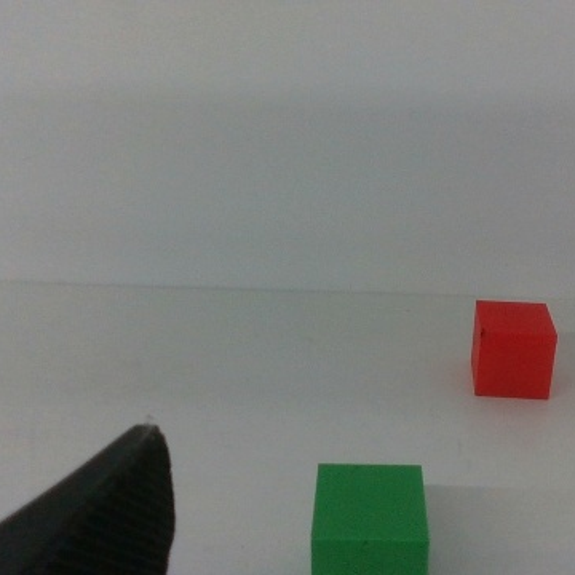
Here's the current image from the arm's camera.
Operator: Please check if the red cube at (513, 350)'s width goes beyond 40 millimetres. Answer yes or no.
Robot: Yes
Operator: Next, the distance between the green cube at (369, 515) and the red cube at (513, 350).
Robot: 203 millimetres
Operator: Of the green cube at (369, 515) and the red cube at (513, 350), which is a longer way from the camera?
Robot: The red cube
